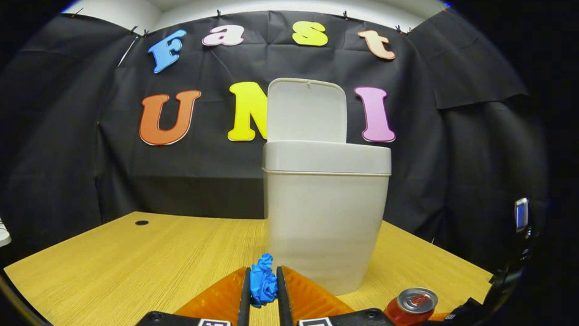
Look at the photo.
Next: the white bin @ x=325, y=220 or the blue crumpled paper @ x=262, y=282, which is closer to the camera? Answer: The blue crumpled paper.
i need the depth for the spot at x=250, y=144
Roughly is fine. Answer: About 74 cm.
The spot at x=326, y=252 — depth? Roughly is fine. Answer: About 25 cm.
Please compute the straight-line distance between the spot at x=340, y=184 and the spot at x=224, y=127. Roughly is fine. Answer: About 62 cm.
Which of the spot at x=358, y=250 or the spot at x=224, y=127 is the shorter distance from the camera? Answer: The spot at x=358, y=250.
